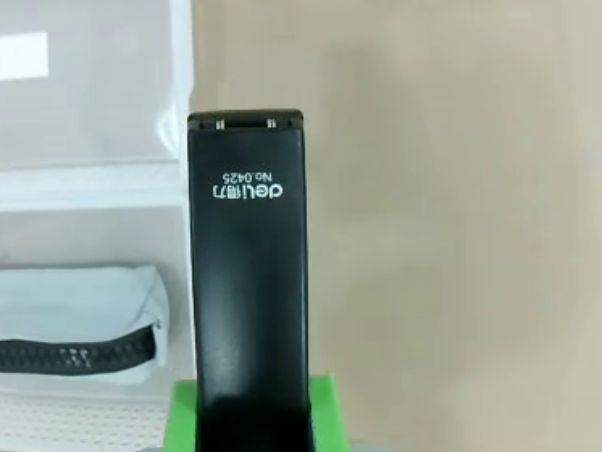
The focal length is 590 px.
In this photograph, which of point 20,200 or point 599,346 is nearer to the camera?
point 20,200

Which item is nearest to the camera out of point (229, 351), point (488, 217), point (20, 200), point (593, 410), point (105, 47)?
point (229, 351)

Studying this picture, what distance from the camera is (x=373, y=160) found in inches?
17.33

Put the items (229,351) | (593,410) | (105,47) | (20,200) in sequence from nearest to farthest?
(229,351) < (20,200) < (105,47) < (593,410)

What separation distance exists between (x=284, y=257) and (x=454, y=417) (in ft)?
1.400

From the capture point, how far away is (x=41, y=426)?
453 mm

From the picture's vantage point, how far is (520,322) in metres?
0.474

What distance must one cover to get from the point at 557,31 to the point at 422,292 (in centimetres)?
23.7

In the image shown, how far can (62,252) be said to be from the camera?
452mm

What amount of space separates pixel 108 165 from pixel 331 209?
0.577 ft

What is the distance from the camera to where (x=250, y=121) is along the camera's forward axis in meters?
0.126

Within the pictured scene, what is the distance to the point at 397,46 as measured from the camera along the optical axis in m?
0.418

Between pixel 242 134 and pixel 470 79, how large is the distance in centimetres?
34.4

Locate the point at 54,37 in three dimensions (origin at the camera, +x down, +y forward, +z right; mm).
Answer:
(-148, 410, -189)

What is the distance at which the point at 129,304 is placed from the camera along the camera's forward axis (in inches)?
16.89

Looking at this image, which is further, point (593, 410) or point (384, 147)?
point (593, 410)

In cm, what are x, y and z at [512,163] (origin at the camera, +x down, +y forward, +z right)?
(-5.0, 44.1, 16.7)

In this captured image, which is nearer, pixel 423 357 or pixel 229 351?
pixel 229 351

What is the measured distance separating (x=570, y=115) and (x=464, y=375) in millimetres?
236

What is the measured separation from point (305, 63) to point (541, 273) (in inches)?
10.11

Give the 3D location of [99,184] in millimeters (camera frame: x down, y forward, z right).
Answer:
(-31, 404, -145)

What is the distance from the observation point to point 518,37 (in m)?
0.416

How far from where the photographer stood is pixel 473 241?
457mm
